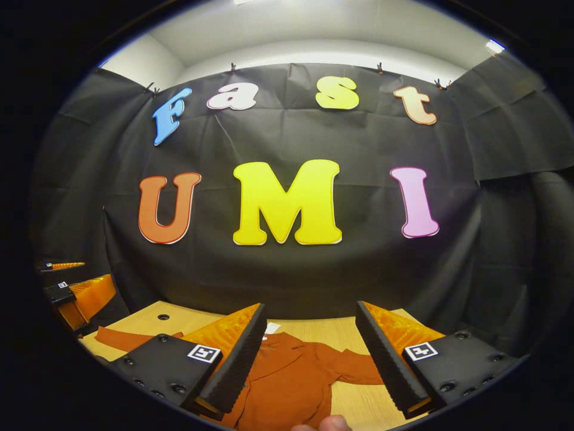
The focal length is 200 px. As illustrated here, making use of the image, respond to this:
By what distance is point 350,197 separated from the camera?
0.598m

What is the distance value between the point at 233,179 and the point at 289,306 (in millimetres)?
543

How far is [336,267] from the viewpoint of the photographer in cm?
58.5

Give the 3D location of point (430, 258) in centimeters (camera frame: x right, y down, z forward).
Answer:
(54.5, 19.0, 56.8)

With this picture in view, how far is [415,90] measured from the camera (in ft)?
2.200

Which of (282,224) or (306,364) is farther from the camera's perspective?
(282,224)

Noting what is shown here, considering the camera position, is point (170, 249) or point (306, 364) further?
point (170, 249)

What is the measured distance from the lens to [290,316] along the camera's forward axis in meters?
0.626

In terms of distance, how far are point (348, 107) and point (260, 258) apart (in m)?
0.775

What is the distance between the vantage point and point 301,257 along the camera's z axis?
1.939 feet

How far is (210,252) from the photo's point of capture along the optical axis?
0.613m

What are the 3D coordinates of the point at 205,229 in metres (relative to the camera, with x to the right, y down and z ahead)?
(-0.281, 0.053, 0.619)

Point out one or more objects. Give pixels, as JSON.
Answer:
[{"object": "garment", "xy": [286, 383]}]

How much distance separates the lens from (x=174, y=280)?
630 millimetres

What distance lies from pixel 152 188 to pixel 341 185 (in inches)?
28.65

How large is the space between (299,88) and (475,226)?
105.4 cm

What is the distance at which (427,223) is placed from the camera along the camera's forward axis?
0.572 meters

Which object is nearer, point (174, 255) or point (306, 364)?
point (306, 364)
